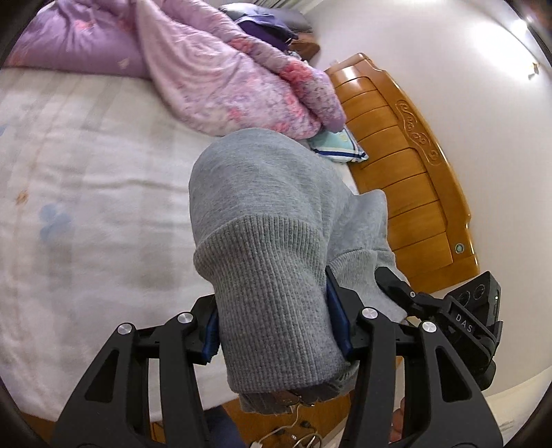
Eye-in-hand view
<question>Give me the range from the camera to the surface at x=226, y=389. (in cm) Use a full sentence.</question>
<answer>The camera sees the surface at x=226, y=389 at a depth of 32.7cm.</answer>
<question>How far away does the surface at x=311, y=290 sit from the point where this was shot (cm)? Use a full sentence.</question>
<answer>From the viewpoint of this photo, the surface at x=311, y=290 is 8.5cm away.</answer>
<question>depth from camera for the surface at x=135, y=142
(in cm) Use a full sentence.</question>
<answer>In camera coordinates, the surface at x=135, y=142 has a depth of 41.8cm.</answer>
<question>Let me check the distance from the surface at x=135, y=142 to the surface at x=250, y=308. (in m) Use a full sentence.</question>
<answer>The real-world distance between the surface at x=135, y=142 and the surface at x=250, y=308 is approximately 0.540m.</answer>
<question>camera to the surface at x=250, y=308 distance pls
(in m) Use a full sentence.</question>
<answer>From where the picture was taken, the surface at x=250, y=308 is about 0.076m away.</answer>
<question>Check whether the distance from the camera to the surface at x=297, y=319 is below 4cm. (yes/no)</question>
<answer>No</answer>
